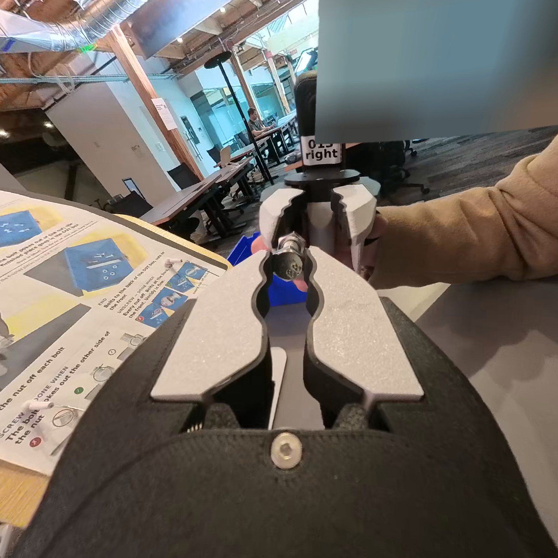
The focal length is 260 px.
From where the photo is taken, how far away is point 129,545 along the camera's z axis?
4.1 cm

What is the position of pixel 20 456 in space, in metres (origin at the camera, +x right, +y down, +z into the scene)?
(-0.196, 0.135, 0.207)

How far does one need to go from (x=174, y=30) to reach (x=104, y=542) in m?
5.083

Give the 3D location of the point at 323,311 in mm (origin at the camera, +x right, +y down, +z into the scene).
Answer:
(15, 11, 87)

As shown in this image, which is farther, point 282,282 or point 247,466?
point 282,282

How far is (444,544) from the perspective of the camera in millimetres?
39

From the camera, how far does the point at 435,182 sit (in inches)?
90.53

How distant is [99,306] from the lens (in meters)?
0.307

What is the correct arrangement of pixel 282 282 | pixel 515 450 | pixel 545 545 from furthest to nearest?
1. pixel 282 282
2. pixel 515 450
3. pixel 545 545

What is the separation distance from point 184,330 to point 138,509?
4.4cm

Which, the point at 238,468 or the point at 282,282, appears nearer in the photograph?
the point at 238,468

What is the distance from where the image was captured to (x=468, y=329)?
353 mm

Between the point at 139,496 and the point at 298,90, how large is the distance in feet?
0.861

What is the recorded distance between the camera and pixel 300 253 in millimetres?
134

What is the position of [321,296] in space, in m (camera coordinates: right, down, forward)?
(0.016, 0.006, 0.093)

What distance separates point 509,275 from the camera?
35.5 centimetres

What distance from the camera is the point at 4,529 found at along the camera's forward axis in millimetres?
706

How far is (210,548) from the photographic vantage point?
0.130 ft

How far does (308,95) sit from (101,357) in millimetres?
319

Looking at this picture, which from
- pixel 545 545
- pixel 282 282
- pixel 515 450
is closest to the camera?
pixel 545 545

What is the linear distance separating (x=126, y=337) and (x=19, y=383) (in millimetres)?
86

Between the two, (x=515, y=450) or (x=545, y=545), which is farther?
(x=515, y=450)

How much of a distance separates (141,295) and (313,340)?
31.8 centimetres
